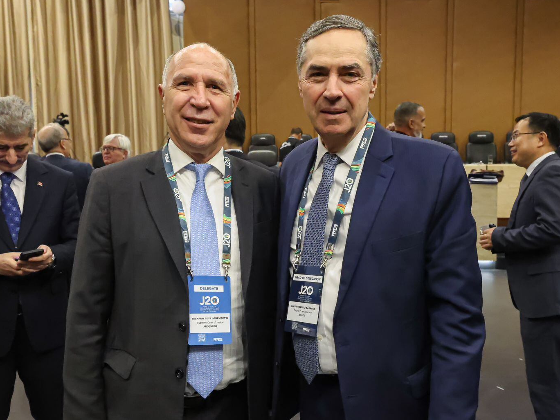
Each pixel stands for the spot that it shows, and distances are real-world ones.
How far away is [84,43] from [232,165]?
7976 mm

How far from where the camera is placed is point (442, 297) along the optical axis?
1.37 metres

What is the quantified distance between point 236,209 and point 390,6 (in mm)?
10163

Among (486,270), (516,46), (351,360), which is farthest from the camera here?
(516,46)

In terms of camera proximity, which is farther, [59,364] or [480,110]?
[480,110]

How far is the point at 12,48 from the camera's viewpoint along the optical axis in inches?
306

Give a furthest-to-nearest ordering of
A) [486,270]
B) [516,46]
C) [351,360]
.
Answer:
1. [516,46]
2. [486,270]
3. [351,360]

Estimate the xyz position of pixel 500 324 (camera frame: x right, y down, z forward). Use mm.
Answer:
(2106, 1093, 4980)

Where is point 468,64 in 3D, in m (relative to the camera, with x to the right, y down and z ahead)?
(3.88, -3.01, 10.72)

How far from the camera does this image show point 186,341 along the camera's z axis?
1.41 m

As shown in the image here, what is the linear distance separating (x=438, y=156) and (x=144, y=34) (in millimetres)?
8781

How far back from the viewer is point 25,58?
792cm

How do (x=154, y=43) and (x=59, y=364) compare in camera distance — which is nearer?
(x=59, y=364)

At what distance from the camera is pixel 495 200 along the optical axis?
6720mm

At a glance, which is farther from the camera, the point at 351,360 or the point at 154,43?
the point at 154,43

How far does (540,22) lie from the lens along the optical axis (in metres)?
10.6

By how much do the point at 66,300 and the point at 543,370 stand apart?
8.18ft

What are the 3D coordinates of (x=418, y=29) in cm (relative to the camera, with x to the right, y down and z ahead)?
(284, -369, 1062)

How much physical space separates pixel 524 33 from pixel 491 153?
2777mm

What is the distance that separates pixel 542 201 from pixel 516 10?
9.32 meters

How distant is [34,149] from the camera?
7.99 metres

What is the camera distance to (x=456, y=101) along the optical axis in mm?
10839

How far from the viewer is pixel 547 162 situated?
2956 millimetres
